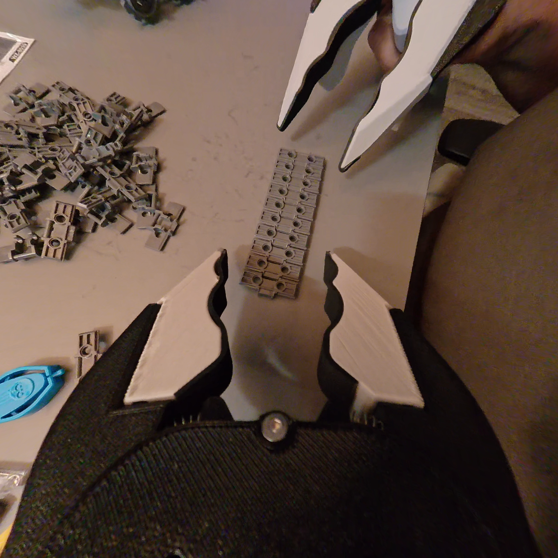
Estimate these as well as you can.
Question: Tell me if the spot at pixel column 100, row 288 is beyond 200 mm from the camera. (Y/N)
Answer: N.

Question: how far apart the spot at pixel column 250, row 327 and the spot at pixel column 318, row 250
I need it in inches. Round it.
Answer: Close to 3 in.

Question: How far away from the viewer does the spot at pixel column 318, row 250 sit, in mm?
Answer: I'd estimate 173 mm.

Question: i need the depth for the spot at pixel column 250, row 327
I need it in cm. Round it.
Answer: 15 cm, roughly.

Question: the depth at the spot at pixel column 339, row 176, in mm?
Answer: The spot at pixel column 339, row 176 sits about 195 mm away.

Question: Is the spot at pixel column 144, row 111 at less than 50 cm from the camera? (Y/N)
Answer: Y.

